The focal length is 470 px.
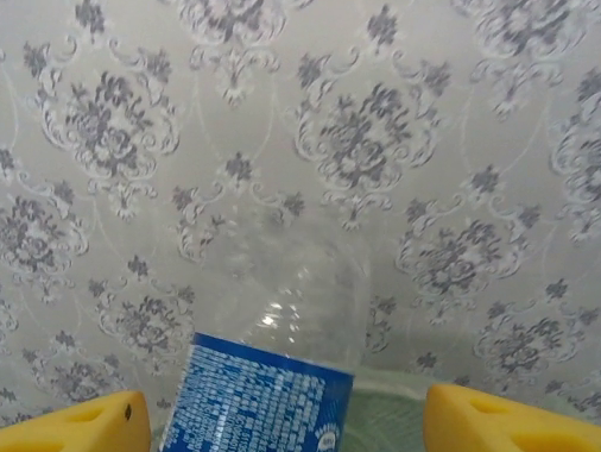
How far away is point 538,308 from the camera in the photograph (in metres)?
0.267

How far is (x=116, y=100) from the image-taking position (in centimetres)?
20.1

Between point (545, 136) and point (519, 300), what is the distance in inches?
3.93

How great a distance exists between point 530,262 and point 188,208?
18.1 centimetres

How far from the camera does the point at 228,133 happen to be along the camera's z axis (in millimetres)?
210

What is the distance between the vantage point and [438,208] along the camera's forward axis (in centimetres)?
23.1

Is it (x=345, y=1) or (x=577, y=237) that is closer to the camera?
(x=345, y=1)

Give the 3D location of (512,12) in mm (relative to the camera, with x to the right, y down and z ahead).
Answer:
(81, -81, 180)

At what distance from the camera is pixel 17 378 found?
315mm

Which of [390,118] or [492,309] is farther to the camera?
[492,309]

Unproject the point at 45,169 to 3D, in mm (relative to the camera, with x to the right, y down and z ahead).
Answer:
(-125, -28, 221)

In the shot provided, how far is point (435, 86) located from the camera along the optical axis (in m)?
0.196

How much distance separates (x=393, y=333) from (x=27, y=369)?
249mm

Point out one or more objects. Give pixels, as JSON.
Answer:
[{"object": "blue label", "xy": [255, 425]}]

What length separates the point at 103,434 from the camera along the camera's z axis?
0.233 feet

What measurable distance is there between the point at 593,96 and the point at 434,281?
11.4cm

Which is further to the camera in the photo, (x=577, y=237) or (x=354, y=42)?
(x=577, y=237)

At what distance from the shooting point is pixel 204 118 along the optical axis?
0.206 m
